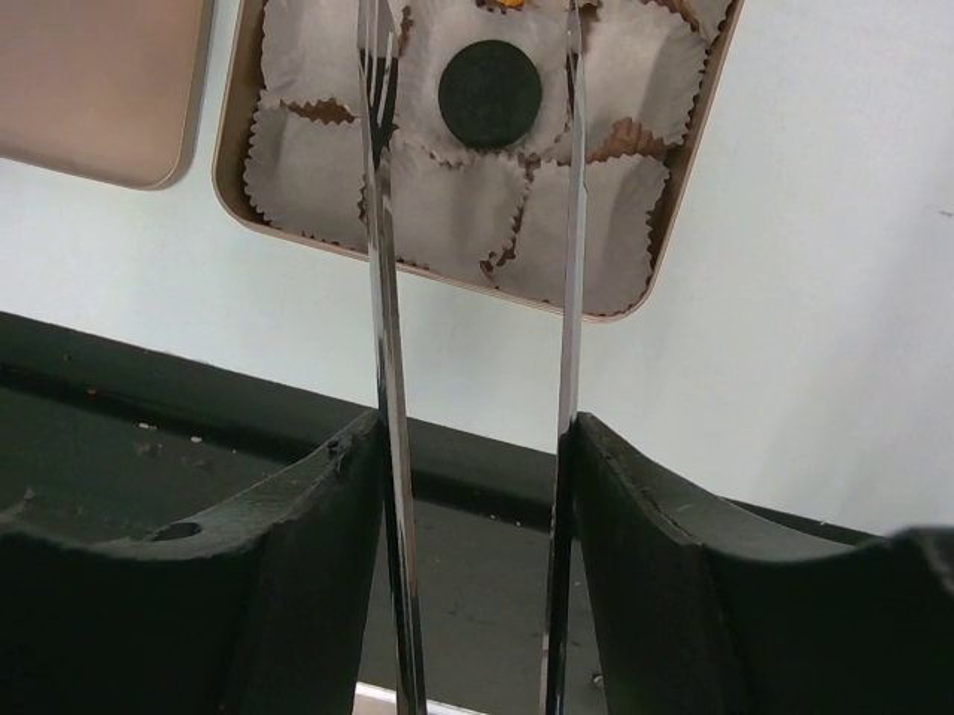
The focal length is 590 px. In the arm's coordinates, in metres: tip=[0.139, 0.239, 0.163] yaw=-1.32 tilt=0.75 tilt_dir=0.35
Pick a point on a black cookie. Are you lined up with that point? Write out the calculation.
Black cookie: pixel (489, 72)
Where the gripper would land, going straight down: (510, 353)
Gap right in the image ≈ -0.008 m
Gap up in the image ≈ 0.128 m
Image right, in the arm's axes = (cos(yaw), sin(yaw)) = (cos(-1.32), sin(-1.32)) = (0.248, -0.969)
Image up, in the arm's axes = (-sin(yaw), cos(yaw)) = (0.969, 0.248)
Move = gap right * image right + gap up * image up = -0.008 * (0.248, -0.969) + 0.128 * (0.969, 0.248) = (0.122, 0.039) m
Goal = tip + move = (0.139, 0.239) + (0.122, 0.039) = (0.261, 0.278) m
Distance to move = sqrt(0.122^2 + 0.039^2) = 0.128 m
Lined up (within 0.02 m)? 0.128 >= 0.02, so no
